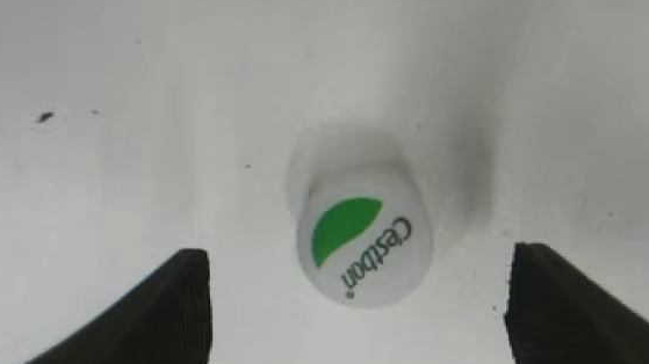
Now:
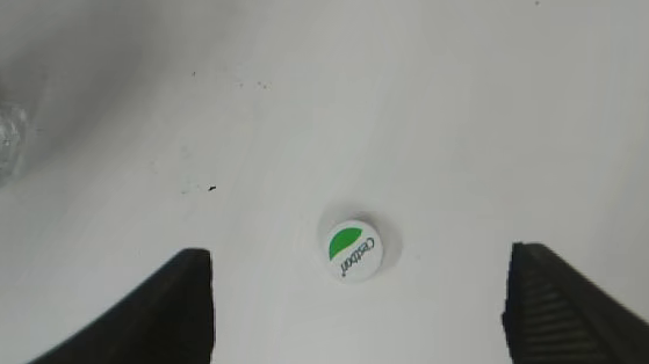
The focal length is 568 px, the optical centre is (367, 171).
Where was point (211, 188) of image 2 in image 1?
[47, 115]
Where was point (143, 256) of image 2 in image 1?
out of view
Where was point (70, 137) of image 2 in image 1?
out of view
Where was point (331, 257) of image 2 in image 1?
[318, 260]
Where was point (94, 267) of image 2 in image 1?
out of view
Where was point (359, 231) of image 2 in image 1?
[375, 206]
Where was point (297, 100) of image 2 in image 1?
out of view
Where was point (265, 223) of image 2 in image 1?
[174, 179]
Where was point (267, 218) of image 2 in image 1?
[177, 169]
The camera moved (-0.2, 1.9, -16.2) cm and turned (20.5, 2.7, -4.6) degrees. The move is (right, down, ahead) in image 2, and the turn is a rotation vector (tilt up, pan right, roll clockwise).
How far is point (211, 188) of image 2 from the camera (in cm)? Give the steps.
Same point in image 1: (47, 115)
Lens distortion: small
Corrected for the turn = (47, 115) rotated by (-20.5, -2.7, 4.6) degrees = (1, 294)
Disparity in x = 1 - 211 = -210 px
Pixels from centre = 1 - 367 = -366 px
Depth = (focal length · move right - pixels from centre · move ahead) / disparity = (568 · (-0.2) - (-366) · (-16.2)) / (-210) = (-113.6 - 5929.2) / (-210) = -6042.8 / (-210) = 28.8 cm
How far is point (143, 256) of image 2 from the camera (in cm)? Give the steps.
Same point in image 1: out of view, so can't triangulate
Depth by eye ≈ 28.9 cm
